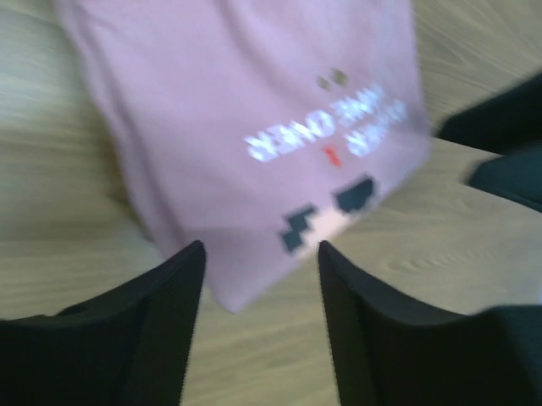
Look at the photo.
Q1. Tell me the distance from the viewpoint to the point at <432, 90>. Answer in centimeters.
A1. Depth: 31 centimeters.

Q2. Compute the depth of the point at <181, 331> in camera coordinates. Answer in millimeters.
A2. Somewhere near 111 millimeters.

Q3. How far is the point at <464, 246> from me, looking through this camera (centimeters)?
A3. Somewhere near 42 centimeters.

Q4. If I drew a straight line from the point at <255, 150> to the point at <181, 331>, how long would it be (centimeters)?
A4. Approximately 11 centimeters.

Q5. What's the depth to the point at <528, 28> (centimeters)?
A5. The camera is 38 centimeters from the point at <528, 28>.

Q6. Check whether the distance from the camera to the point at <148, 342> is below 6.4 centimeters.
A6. No.

